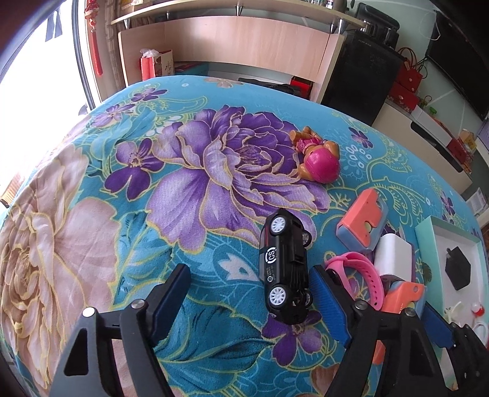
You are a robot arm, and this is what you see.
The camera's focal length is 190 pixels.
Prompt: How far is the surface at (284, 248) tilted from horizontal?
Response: 6 deg

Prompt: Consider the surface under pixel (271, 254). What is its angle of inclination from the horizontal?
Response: 58 deg

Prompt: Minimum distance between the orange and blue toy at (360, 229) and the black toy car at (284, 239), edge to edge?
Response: 42 mm

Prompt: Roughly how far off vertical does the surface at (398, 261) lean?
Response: 88 deg

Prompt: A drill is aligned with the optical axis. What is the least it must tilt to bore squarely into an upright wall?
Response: 54 deg

